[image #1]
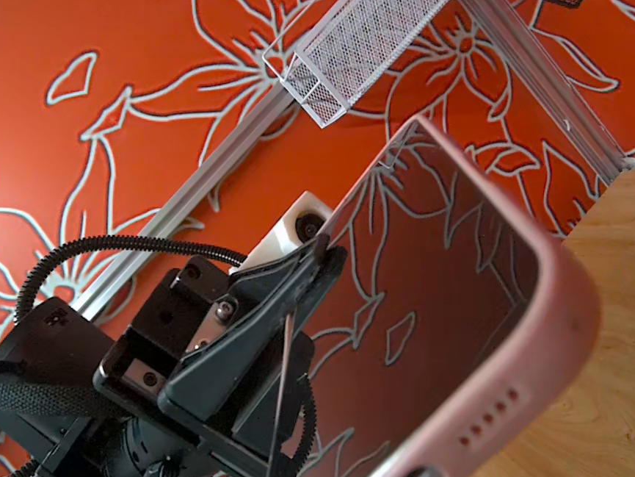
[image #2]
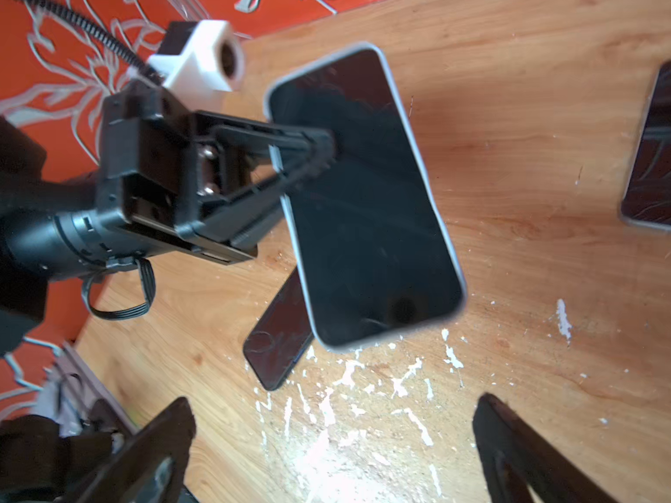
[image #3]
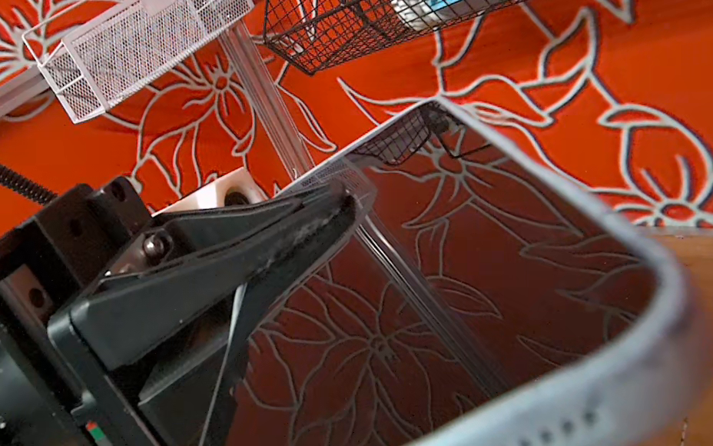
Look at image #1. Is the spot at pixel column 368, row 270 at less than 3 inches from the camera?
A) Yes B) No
B
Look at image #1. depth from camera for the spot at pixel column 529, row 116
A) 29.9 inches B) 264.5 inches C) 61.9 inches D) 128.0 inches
A
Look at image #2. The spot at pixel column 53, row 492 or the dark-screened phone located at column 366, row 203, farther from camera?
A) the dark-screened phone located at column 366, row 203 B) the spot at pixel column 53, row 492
B
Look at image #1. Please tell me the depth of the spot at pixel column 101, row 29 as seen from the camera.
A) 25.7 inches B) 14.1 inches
A
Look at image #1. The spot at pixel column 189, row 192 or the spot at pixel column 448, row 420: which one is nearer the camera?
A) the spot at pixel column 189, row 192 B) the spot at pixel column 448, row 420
B
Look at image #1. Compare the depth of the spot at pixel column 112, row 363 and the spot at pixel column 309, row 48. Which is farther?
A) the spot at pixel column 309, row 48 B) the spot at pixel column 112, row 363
A
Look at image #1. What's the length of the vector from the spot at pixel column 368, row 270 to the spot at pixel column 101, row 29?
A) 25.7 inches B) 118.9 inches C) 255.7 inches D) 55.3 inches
A
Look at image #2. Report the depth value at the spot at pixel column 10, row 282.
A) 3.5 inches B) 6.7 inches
B
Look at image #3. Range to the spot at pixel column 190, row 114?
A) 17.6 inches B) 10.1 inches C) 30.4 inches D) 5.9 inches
C
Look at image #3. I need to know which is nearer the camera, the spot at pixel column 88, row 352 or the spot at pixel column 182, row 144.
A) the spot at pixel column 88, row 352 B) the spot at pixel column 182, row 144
A
